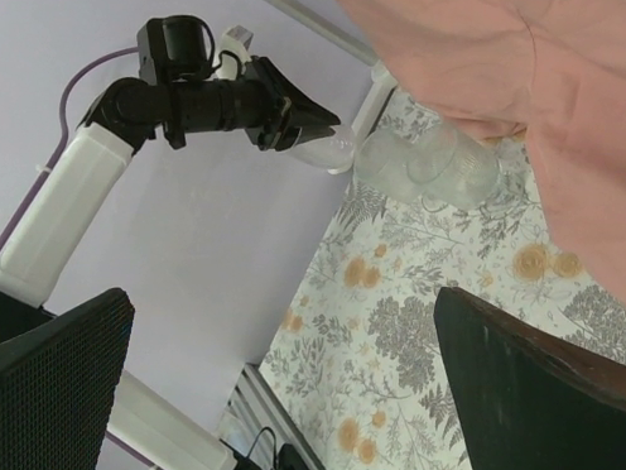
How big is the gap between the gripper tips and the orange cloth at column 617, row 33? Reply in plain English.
The orange cloth is 343 millimetres away.
